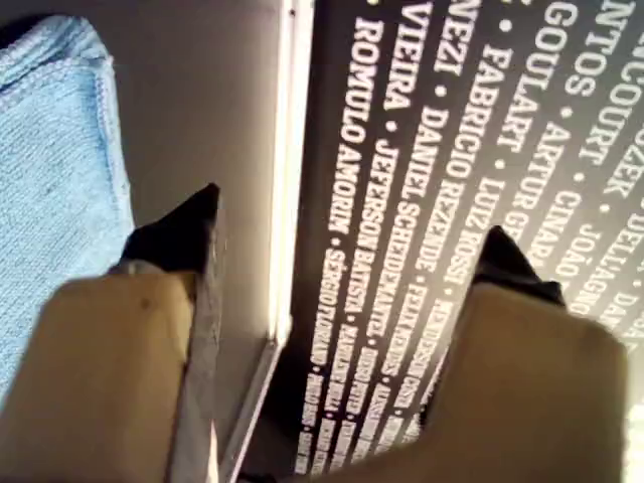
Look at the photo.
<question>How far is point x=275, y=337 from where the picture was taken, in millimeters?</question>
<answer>834</answer>
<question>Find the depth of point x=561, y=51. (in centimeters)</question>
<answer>50.7</answer>
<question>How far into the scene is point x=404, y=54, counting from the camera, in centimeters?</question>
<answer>55.2</answer>
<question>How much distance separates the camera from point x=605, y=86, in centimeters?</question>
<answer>51.9</answer>
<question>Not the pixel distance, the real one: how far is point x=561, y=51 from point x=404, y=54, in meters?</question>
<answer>0.151</answer>
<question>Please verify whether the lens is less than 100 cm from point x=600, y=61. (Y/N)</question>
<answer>Y</answer>
